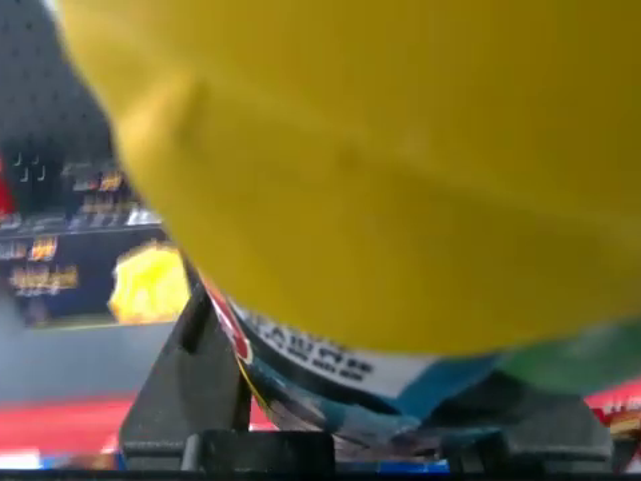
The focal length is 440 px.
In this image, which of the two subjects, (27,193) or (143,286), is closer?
(143,286)

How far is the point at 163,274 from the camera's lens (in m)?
0.363

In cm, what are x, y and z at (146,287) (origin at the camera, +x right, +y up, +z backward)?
(-14.8, -4.0, -36.9)

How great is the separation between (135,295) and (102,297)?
2.8 centimetres

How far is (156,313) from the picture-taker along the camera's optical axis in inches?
15.20

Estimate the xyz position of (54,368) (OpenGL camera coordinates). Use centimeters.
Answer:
(-21.8, -10.5, -35.1)

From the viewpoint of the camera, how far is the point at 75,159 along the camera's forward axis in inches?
20.27

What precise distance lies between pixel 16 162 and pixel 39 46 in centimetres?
14.3

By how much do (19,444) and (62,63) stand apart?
0.372 metres

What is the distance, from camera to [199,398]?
74 mm

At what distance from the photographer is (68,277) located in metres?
0.356

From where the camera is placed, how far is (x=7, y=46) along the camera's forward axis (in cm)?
44.1

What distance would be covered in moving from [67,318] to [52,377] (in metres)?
0.056

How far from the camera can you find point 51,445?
331 mm

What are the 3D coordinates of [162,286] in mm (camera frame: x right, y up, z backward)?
(-134, -39, -370)

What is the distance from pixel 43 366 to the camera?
353 mm

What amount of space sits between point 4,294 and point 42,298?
0.316 ft

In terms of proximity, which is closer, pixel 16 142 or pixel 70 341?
pixel 70 341

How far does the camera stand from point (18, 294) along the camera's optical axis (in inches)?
14.19

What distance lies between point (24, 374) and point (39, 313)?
0.176ft

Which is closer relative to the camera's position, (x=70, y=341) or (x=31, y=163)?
(x=70, y=341)
